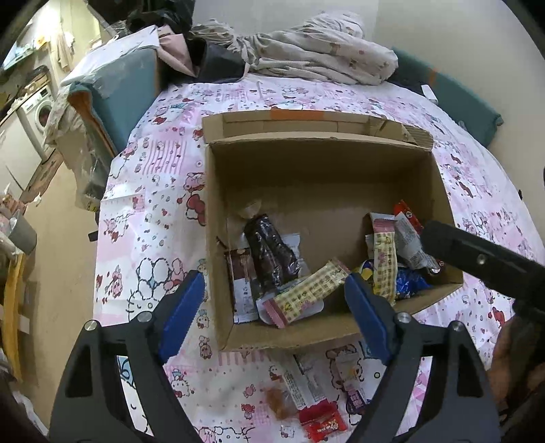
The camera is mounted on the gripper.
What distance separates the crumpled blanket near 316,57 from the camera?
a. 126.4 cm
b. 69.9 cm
b. 69.9 cm
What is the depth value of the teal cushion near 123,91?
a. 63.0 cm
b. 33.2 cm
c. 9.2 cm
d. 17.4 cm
b. 33.2 cm
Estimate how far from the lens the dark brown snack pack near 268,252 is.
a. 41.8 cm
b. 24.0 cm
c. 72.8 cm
b. 24.0 cm
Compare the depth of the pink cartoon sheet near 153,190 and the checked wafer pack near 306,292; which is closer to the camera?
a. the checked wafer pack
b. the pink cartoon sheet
a. the checked wafer pack
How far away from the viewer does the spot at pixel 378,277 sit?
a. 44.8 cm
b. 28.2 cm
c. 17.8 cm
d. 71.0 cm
c. 17.8 cm
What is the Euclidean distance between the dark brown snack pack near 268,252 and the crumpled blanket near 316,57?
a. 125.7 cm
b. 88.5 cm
b. 88.5 cm
